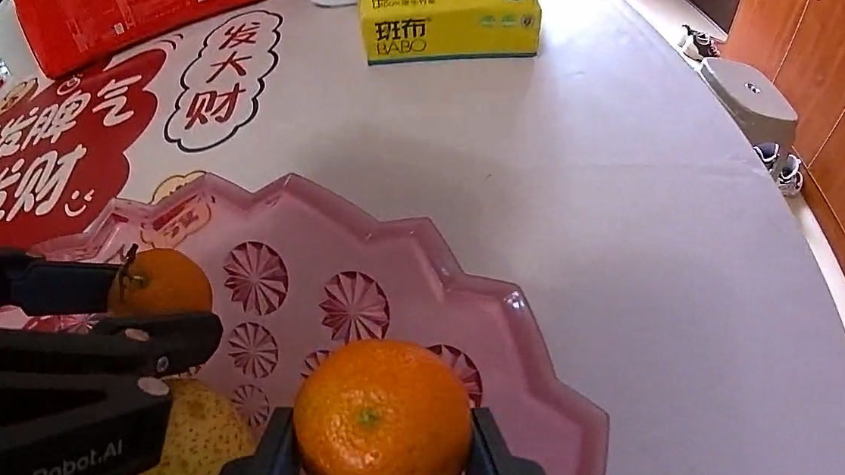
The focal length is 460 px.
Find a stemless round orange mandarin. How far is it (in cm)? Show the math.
Location: (382, 427)
Edge pixels: (294, 430), (471, 430)
Size in the image = 471 - 294 = 177 px
Real size: about 4.1 cm
Depth = focal length * real size / size in the image = 460 * 4.1 / 177 = 10.7 cm
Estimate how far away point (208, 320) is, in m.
0.145
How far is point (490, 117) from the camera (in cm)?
27.8
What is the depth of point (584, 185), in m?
0.245
